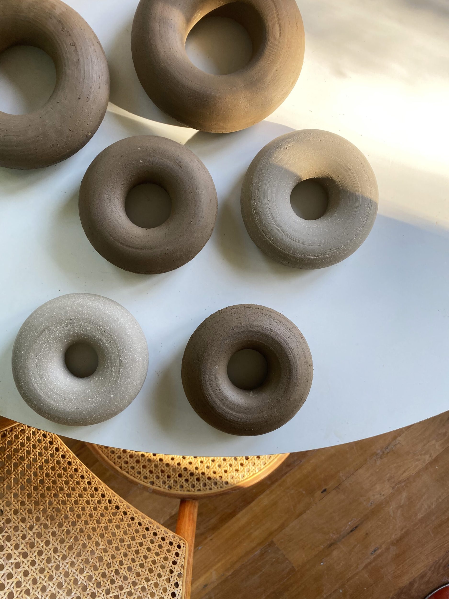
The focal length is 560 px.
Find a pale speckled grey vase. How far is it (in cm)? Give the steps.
Position in the image: (54, 371)
Endpoints: (15, 384), (144, 335)
Size in pixels = √((144 - 15)² + (384 - 335)²) = 138 px
Physical size ≈ 16.9 cm
Depth = focal length × physical size / size in pixels = 560 × 16.9 / 138 = 68.6 cm
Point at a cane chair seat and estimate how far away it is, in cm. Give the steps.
Position in the image: (187, 470)
Endpoints: (93, 452), (276, 466)
Size in pixels = √((276 - 93)² + (466 - 452)²) = 184 px
Physical size ≈ 25.9 cm
Depth = focal length × physical size / size in pixels = 560 × 25.9 / 184 = 78.8 cm
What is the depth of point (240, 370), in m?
0.737
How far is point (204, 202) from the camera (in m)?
0.700
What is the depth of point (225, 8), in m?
0.728
